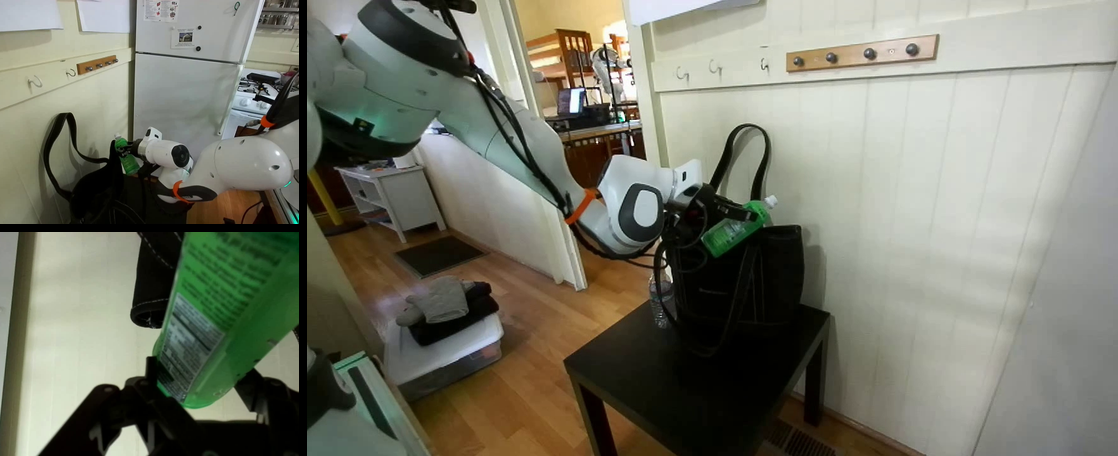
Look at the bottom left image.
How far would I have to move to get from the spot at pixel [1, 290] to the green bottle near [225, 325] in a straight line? 66.6 centimetres.
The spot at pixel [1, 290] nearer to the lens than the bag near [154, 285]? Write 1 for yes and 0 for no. 0
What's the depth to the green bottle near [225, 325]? 8.6 centimetres.
